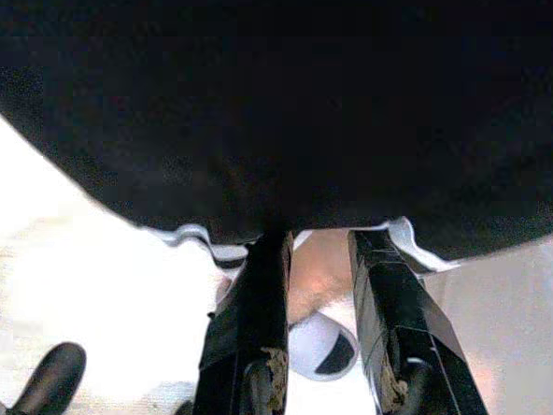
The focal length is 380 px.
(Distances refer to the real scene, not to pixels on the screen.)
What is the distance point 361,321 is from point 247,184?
1.42 inches

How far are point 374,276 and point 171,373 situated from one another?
0.618m

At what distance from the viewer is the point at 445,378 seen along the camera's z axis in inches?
2.42

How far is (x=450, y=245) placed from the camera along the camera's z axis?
9.3cm

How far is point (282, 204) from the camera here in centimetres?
8.3

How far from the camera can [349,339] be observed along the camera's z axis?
0.583 meters

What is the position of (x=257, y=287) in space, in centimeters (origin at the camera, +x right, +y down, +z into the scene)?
(-0.4, 1.5, 7.1)

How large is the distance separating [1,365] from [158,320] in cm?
23.2

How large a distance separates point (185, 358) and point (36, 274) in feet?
0.909

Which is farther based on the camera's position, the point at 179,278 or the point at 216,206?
the point at 179,278

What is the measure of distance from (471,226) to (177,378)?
615 mm

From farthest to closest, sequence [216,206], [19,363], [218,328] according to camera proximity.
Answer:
[19,363] > [216,206] > [218,328]

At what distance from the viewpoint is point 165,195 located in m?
0.087

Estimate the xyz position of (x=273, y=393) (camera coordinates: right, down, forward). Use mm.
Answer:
(-1, 32, 65)

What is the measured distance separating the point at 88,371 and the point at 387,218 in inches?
25.28

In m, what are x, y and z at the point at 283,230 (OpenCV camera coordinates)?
(0.001, 0.005, 0.079)

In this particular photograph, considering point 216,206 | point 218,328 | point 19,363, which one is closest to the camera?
point 218,328

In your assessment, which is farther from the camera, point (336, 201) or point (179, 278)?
point (179, 278)

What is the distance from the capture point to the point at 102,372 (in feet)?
1.939

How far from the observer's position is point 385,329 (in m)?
0.064

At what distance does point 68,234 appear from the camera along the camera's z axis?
0.645 meters

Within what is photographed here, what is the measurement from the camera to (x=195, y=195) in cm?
8.5

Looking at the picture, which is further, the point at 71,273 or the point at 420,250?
the point at 71,273
